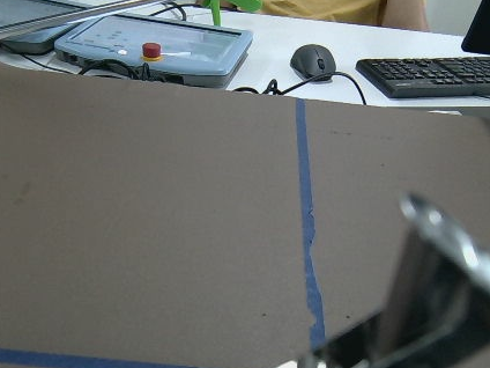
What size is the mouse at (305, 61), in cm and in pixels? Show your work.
Physical size ~ 7.2 cm
Endpoints: (291, 65), (332, 55)
Size in pixels = sqrt((332 - 291)**2 + (65 - 55)**2) = 42 px
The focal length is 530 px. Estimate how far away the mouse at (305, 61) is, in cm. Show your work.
Distance = focal length * physical size / size in pixels = 530 * 7.2 / 42 = 90.9 cm
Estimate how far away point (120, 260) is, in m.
0.370
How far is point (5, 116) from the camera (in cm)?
51.4
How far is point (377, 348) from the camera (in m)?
0.164
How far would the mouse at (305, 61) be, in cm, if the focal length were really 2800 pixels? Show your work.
Distance = focal length * physical size / size in pixels = 2800 * 7.2 / 42 = 480.0 cm
